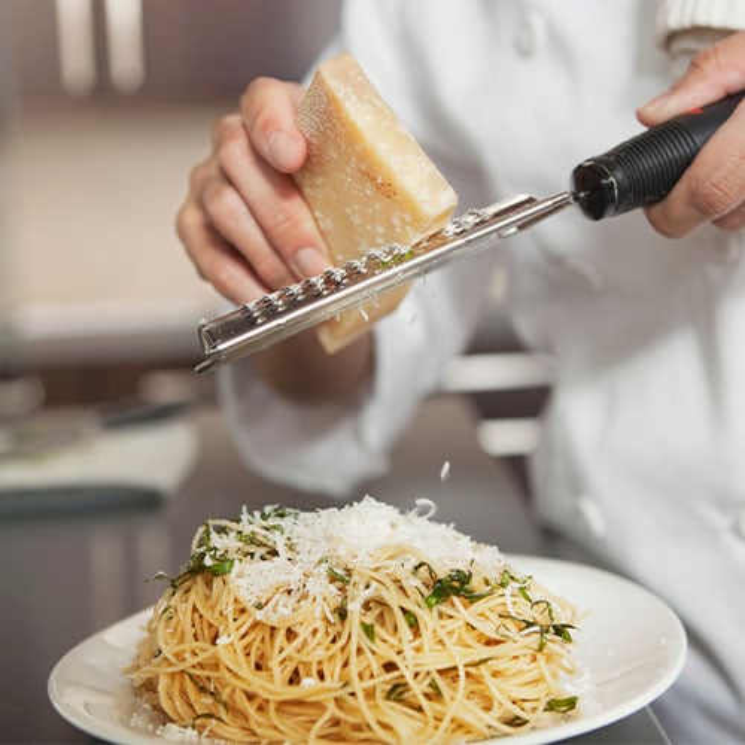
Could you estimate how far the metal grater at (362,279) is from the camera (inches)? 34.6 inches
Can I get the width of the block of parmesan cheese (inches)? 2.5 inches
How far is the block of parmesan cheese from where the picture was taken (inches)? 37.0 inches
